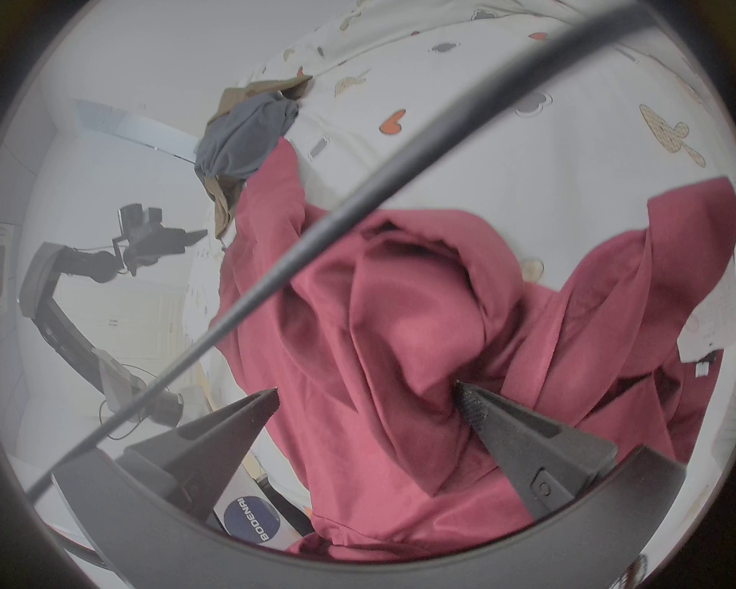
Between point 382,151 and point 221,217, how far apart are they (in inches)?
20.88

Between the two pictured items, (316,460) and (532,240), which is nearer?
(532,240)

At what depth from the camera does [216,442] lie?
0.140 ft

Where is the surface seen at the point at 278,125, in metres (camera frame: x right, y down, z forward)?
(-0.199, -0.378, 0.338)

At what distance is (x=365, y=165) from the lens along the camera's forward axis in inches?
7.57

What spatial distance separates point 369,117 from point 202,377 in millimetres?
719

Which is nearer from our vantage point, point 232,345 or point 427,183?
point 427,183

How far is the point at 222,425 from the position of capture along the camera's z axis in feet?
0.156

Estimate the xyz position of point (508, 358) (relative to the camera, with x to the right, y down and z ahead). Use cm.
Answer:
(7.2, 3.3, 8.6)

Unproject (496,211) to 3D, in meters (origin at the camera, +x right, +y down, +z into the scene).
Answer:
(0.088, -0.057, 0.116)

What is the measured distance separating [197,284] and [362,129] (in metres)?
0.779

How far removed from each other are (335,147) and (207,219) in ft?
2.737

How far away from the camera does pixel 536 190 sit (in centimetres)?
9.9

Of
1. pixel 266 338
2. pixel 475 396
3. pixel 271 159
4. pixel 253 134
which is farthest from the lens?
pixel 253 134

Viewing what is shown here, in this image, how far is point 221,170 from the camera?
0.364 m

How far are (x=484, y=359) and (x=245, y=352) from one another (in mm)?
302

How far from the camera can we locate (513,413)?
57mm

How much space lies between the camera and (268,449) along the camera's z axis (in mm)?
234

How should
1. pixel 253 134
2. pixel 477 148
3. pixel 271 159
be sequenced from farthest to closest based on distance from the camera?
1. pixel 253 134
2. pixel 271 159
3. pixel 477 148

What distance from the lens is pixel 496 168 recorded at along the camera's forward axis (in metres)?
0.117

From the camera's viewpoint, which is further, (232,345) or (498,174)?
(232,345)

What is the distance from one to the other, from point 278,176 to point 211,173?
0.291m

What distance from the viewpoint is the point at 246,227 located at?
1.055 feet
